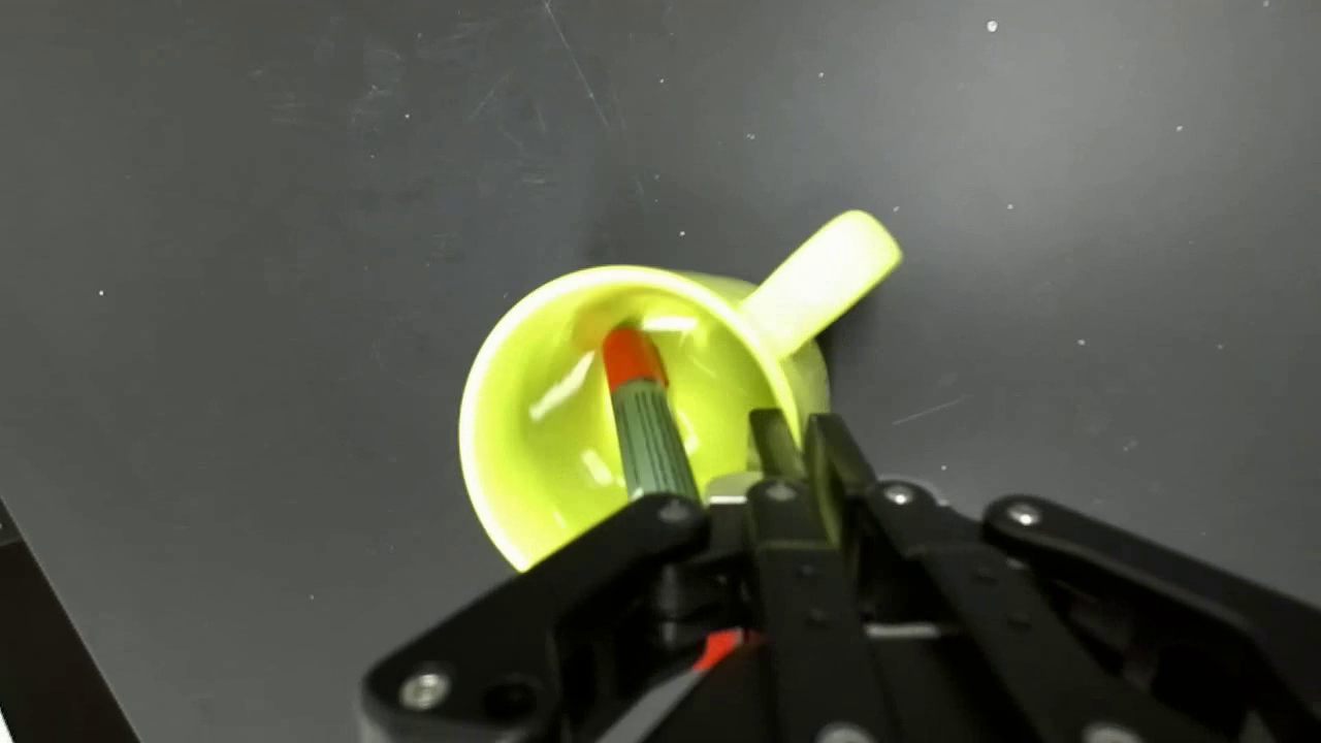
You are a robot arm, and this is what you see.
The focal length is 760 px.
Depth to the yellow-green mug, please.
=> Approximately 8.5 in.
